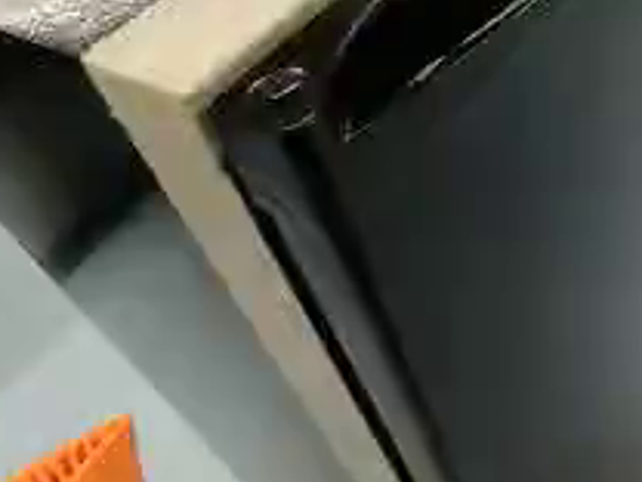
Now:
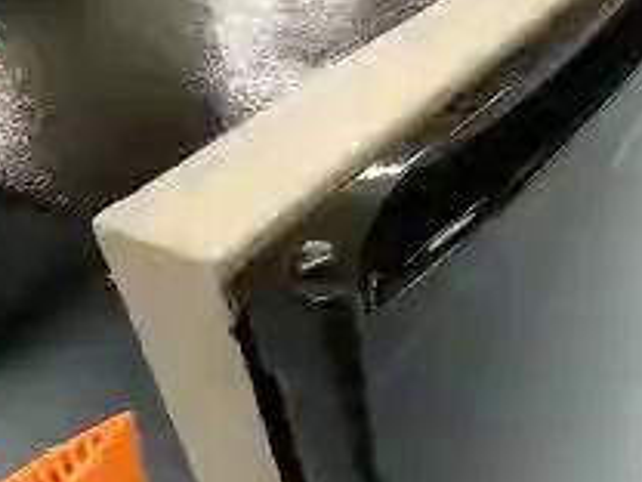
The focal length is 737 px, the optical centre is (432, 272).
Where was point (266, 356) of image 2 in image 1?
[257, 192]
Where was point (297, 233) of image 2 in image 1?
[275, 58]
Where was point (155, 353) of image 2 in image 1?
[175, 189]
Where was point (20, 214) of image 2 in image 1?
[33, 56]
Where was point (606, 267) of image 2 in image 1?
out of view
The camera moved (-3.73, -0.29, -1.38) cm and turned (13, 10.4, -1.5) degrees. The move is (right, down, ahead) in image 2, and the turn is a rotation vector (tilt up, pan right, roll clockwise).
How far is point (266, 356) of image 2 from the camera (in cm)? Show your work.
Same point in image 1: (257, 192)
Lens distortion: small
Without the rotation = (257, 192) rotated by (-13, -10.4, 1.5) degrees = (107, 354)
Shift in x = 107 - 266 = -159 px
Pixels from centre = 107 - 432 = -325 px
Depth = (focal length * move right - pixels from centre * move ahead) / shift = (737 * (-3.73) - (-325) * (-1.38)) / (-159) = (-2749.01 - 448.5) / (-159) = -3197.51 / (-159) = 20.1 cm
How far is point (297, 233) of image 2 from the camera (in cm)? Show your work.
Same point in image 1: (275, 58)
Lens distortion: small
Without the rotation = (275, 58) rotated by (-13, -10.4, 1.5) degrees = (141, 219)
Shift in x = 141 - 297 = -156 px
Pixels from centre = 141 - 432 = -291 px
Depth = (focal length * move right - pixels from centre * move ahead) / shift = (737 * (-3.73) - (-291) * (-1.38)) / (-156) = (-2749.01 - 401.58) / (-156) = -3150.59 / (-156) = 20.2 cm
